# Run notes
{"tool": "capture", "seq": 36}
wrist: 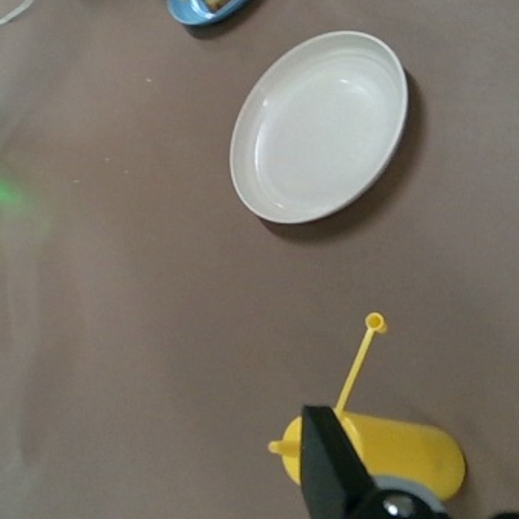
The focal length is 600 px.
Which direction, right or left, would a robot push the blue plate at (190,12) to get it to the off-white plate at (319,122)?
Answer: right
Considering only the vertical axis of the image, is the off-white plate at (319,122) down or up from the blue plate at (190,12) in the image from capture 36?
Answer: down
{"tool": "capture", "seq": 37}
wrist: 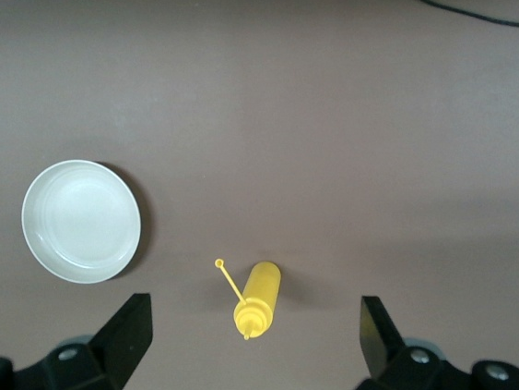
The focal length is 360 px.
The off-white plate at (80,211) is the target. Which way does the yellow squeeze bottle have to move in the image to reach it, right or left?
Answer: left
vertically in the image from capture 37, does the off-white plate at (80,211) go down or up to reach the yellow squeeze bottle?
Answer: down
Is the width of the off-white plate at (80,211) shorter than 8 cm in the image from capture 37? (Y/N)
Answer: N
